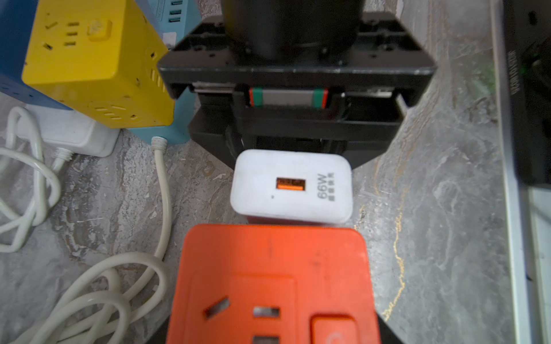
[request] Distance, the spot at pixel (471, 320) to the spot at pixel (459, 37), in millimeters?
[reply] I'd say 241 millimeters.
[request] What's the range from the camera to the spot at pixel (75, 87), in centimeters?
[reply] 11.4 centimeters.
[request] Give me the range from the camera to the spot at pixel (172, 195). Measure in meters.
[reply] Roughly 0.179 meters.
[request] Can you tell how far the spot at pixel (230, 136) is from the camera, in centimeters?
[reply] About 9.6 centimeters from the camera.
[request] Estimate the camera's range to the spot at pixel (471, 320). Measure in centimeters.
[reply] Its depth is about 13.8 centimeters.
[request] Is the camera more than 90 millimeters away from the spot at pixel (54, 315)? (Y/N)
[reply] Y.
